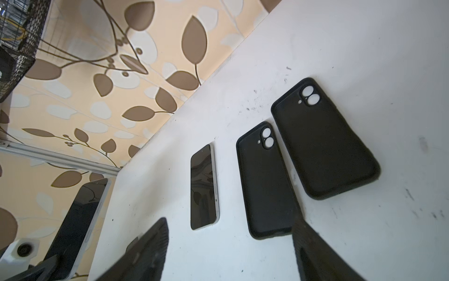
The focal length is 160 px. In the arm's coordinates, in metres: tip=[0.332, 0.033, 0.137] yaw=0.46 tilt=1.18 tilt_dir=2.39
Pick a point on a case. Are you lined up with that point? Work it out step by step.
Case: at (272, 206)
Where the gripper would land, going straight down: (302, 235)
Error right in the picture ≈ -0.030 m
Error up in the picture ≈ 0.032 m
Picture right, in the arm's axes = (cos(yaw), sin(yaw)) = (cos(0.46), sin(0.46)) = (0.896, 0.444)
Picture up, in the arm's axes = (-sin(yaw), cos(yaw)) = (-0.444, 0.896)
Move = error right × picture right + error up × picture up = -0.030 × (0.896, 0.444) + 0.032 × (-0.444, 0.896) = (-0.041, 0.015) m
Goal = tip + move = (0.332, 0.033) + (-0.041, 0.015) = (0.291, 0.048) m
Length of the move = √((-0.041)² + 0.015²) = 0.044 m
Lined up (within 0.02 m)? 0.044 ≥ 0.02, so no
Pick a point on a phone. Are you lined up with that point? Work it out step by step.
Phone: at (204, 211)
Where the gripper would land, going straight down: (302, 235)
Error right in the picture ≈ -0.160 m
Error up in the picture ≈ 0.040 m
Picture right, in the arm's axes = (cos(yaw), sin(yaw)) = (cos(0.46), sin(0.46)) = (0.896, 0.444)
Picture up, in the arm's axes = (-sin(yaw), cos(yaw)) = (-0.444, 0.896)
Move = error right × picture right + error up × picture up = -0.160 × (0.896, 0.444) + 0.040 × (-0.444, 0.896) = (-0.161, -0.035) m
Goal = tip + move = (0.332, 0.033) + (-0.161, -0.035) = (0.171, -0.002) m
Length of the move = √((-0.161)² + (-0.035)²) = 0.165 m
Lined up (within 0.02 m)? 0.165 ≥ 0.02, so no
